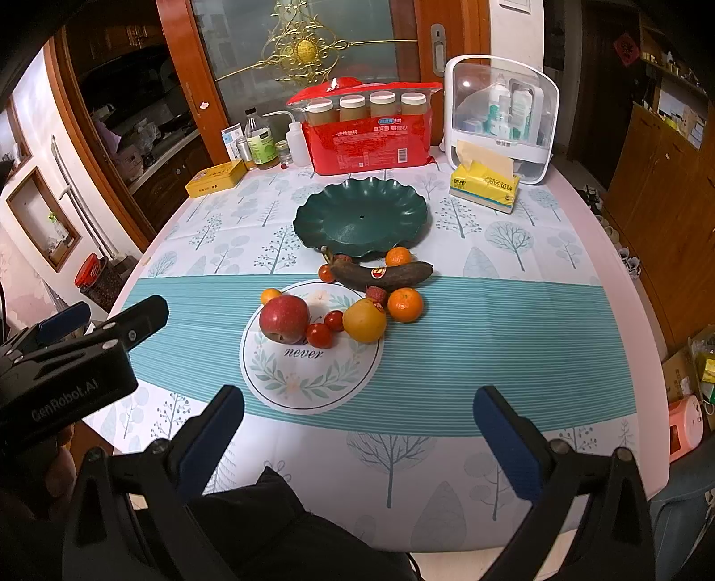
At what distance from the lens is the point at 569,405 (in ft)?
0.829

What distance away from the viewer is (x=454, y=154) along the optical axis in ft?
1.720

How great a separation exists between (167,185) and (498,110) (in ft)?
5.657

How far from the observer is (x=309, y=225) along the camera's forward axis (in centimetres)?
47.7

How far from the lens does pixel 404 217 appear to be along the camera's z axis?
465 millimetres

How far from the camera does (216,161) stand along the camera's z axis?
778 millimetres

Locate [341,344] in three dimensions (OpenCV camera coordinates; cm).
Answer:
(-2.2, 4.8, 34.9)

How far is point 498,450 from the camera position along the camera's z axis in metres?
0.083

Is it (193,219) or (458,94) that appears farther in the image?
(193,219)

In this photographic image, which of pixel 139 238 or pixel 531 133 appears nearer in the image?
pixel 531 133

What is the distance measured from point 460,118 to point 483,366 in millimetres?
504

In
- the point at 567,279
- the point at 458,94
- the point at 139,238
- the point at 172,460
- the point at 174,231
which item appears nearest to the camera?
the point at 172,460

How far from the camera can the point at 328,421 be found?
0.294m

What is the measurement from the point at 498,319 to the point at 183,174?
1912 mm

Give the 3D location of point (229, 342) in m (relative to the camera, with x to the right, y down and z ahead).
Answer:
(-0.193, 0.051, 0.372)

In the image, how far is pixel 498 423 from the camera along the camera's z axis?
8.6 centimetres

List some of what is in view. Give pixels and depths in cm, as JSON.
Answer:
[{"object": "red apple", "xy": [283, 318], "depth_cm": 31.6}, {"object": "yellow-orange round fruit", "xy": [363, 321], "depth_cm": 31.7}, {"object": "round white printed mat", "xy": [313, 370], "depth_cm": 33.3}, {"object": "dark green scalloped plate", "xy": [362, 216], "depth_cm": 48.4}, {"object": "dark overripe banana", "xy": [384, 274], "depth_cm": 36.4}, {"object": "small orange tangerine", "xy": [404, 304], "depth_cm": 33.4}]

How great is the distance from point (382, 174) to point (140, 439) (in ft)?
2.353
